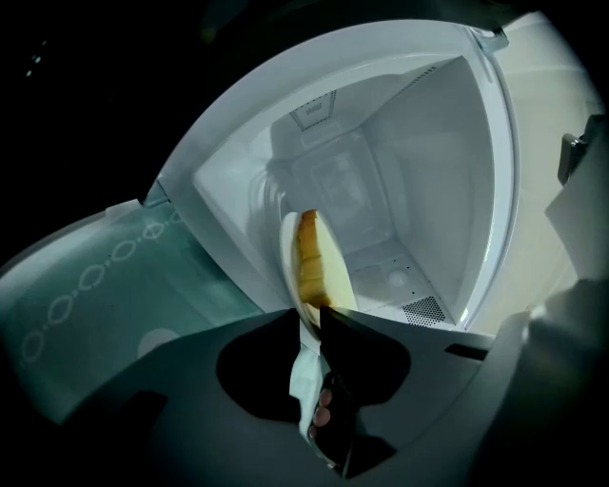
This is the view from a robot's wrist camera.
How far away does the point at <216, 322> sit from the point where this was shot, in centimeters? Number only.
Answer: 9.7
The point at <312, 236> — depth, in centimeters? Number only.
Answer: 12.8
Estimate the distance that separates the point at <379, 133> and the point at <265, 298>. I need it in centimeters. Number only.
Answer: 29.2
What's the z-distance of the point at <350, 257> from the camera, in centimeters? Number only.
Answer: 36.9
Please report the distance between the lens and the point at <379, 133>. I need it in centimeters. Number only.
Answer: 19.5
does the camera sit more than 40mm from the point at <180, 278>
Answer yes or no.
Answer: yes
